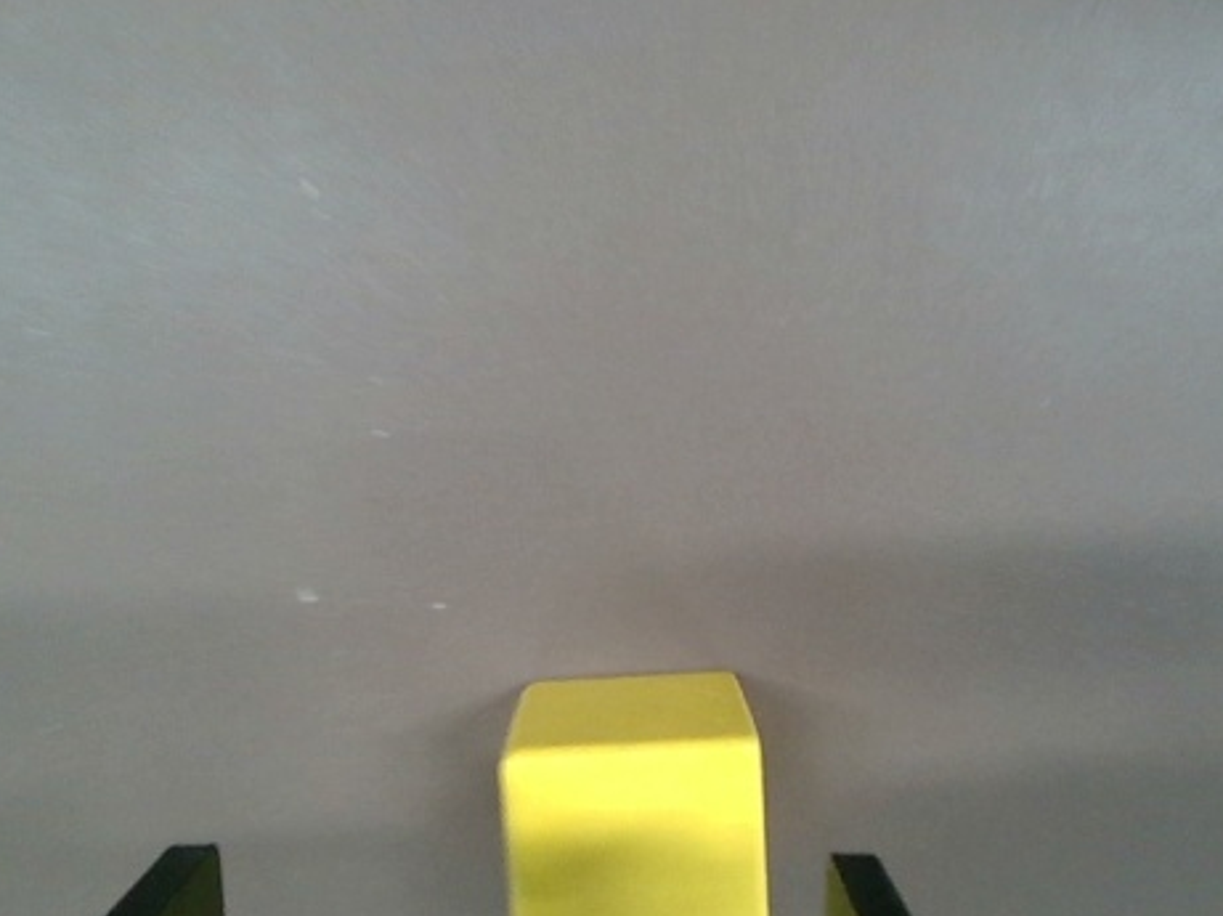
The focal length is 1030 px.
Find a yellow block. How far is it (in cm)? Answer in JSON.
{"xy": [632, 795], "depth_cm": 18.3}
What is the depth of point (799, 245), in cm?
22.5
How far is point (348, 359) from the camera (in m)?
0.230
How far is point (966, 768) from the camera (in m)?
0.238
